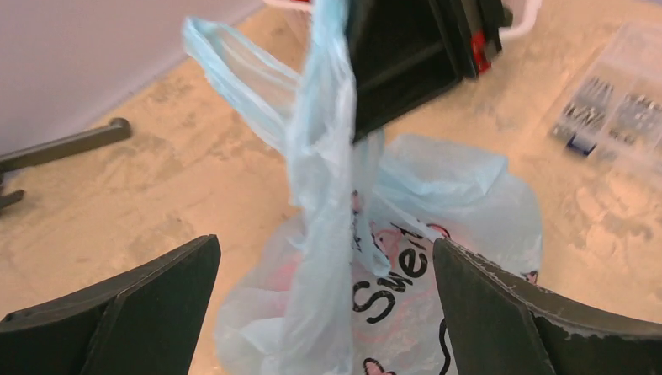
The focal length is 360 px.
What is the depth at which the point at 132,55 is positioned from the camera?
0.558 metres

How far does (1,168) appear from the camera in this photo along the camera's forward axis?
494 mm

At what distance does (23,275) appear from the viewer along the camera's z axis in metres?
0.428

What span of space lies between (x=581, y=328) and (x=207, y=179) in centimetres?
45.6

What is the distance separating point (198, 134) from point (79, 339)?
1.549 feet

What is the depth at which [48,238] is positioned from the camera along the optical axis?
0.450m

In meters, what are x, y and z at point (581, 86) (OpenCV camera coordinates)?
(0.344, -0.138, 0.478)

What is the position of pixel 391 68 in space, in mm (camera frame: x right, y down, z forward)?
(31, -59, 180)

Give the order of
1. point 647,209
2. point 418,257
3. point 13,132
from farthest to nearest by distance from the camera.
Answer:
point 13,132, point 647,209, point 418,257

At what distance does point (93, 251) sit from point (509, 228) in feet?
1.498

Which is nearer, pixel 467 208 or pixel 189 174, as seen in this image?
pixel 467 208

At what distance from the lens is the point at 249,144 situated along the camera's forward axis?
1.612 feet

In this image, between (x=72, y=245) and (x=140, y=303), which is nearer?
(x=140, y=303)

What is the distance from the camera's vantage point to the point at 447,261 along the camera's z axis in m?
0.127

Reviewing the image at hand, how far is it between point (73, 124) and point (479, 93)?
59.5 centimetres

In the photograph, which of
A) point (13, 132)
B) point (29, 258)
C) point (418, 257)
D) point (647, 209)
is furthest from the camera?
point (13, 132)

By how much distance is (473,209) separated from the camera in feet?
1.048

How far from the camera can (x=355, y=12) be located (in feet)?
0.550

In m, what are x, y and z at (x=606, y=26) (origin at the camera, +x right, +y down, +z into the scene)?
(0.423, -0.247, 0.533)

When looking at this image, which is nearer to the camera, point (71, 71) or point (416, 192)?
point (416, 192)

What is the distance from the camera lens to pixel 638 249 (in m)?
0.364

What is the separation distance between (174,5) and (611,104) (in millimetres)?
637

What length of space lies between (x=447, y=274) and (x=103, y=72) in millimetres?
596
